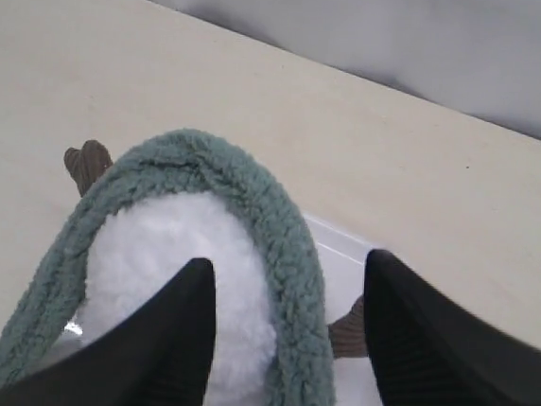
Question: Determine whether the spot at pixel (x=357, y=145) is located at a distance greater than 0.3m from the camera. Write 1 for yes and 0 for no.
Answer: 1

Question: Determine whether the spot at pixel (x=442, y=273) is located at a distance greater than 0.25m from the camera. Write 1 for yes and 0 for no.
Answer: 1

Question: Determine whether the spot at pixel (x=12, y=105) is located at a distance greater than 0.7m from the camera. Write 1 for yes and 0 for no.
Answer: 0

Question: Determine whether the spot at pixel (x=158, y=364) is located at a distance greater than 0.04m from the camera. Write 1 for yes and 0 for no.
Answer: 1

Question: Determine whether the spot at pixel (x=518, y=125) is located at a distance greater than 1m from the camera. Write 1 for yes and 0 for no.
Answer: 0

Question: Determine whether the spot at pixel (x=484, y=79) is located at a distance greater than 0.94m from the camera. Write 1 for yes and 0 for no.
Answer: 0

